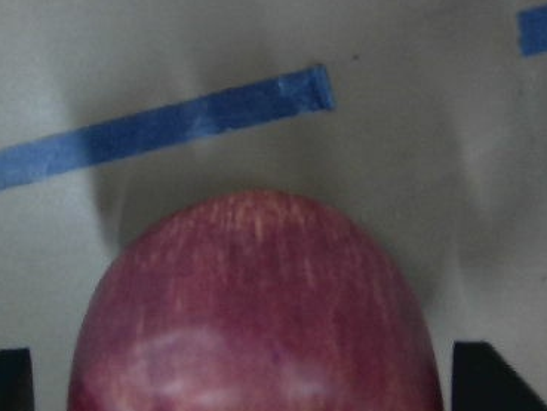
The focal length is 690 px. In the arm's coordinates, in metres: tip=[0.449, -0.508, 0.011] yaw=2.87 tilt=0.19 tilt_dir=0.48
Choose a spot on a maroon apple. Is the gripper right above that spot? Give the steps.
Maroon apple: pixel (254, 336)
Spot straight below the gripper: (242, 324)
Error right in the picture ≈ 0.006 m
Error up in the picture ≈ 0.032 m
Picture right, in the arm's axes = (cos(yaw), sin(yaw)) = (cos(2.87), sin(2.87)) = (-0.963, 0.268)
Picture up, in the arm's axes = (-sin(yaw), cos(yaw)) = (-0.268, -0.963)
Move = error right * picture right + error up * picture up = 0.006 * (-0.963, 0.268) + 0.032 * (-0.268, -0.963) = (-0.014, -0.029) m
New position = tip + move = (0.449, -0.508) + (-0.014, -0.029) = (0.435, -0.537) m
Length of the move = sqrt((-0.014)^2 + (-0.029)^2) = 0.032 m
Lined up (within 0.02 m)? 0.032 >= 0.02, so no
